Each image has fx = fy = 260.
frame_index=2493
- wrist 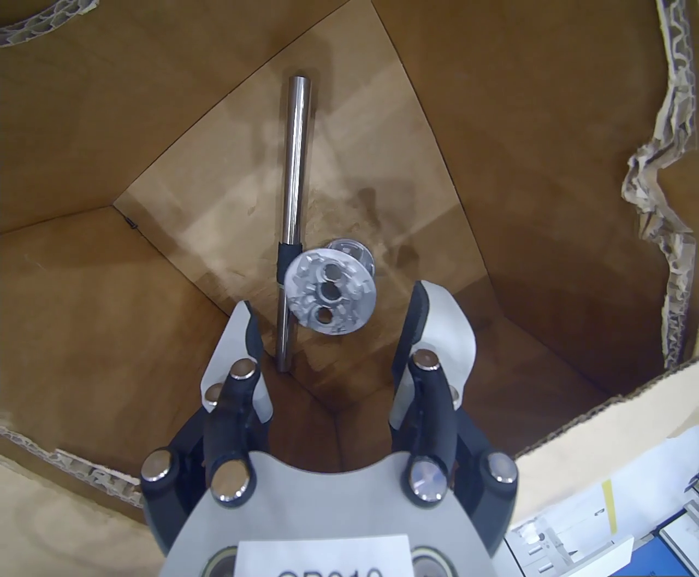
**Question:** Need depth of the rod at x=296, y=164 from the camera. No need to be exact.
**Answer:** 6 in

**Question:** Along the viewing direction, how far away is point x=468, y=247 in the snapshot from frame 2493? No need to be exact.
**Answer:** 9 in

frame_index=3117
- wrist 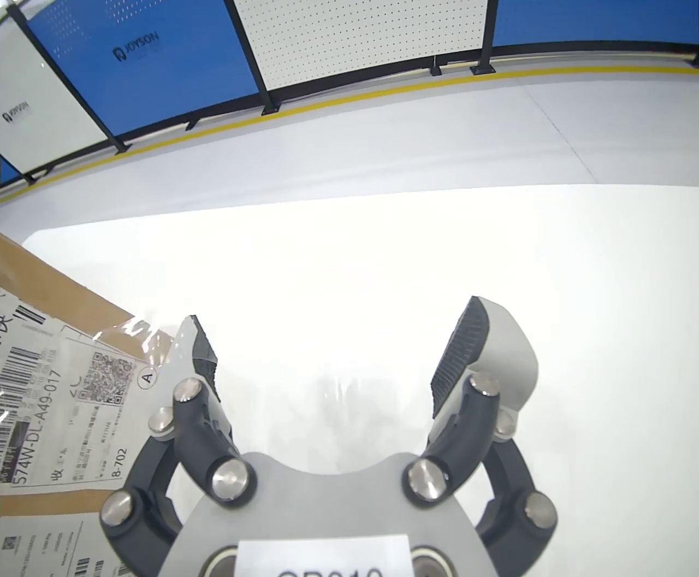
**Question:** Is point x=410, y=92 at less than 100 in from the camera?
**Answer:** yes

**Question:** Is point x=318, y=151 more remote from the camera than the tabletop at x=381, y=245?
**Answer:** yes

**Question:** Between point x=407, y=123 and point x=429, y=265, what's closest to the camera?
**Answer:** point x=429, y=265

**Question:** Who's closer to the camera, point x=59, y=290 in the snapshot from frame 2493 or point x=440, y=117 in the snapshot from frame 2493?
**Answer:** point x=59, y=290 in the snapshot from frame 2493

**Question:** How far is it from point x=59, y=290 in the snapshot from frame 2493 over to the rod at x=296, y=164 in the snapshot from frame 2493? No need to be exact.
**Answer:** 5 in

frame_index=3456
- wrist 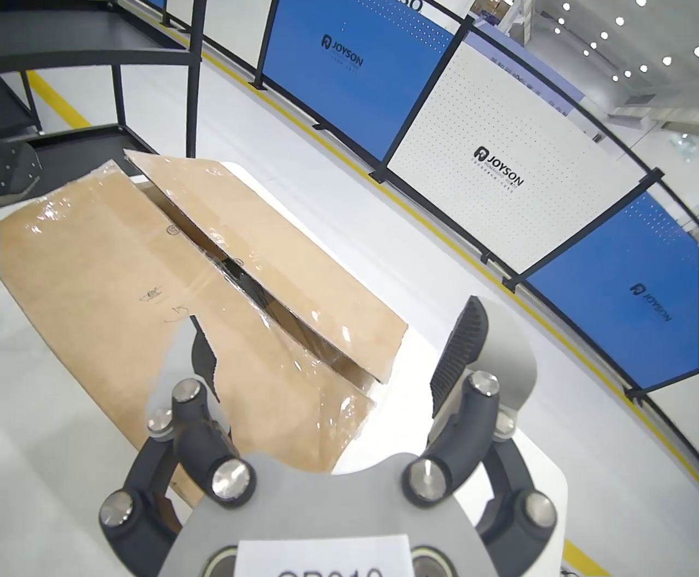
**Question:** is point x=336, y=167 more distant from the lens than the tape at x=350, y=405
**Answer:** yes

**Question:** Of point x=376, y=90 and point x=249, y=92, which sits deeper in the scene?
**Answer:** point x=249, y=92

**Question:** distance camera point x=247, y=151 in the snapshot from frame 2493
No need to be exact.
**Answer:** 7 in

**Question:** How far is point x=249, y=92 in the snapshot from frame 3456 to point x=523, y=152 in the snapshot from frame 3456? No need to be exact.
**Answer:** 89 in

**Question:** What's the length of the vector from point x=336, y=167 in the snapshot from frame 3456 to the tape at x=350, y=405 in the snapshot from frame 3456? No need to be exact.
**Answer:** 85 in

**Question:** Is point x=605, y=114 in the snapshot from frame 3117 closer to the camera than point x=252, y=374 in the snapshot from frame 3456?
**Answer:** no

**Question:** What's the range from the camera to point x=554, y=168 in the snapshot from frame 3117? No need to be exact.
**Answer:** 43 in

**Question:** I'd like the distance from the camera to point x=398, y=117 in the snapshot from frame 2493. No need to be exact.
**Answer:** 7 in

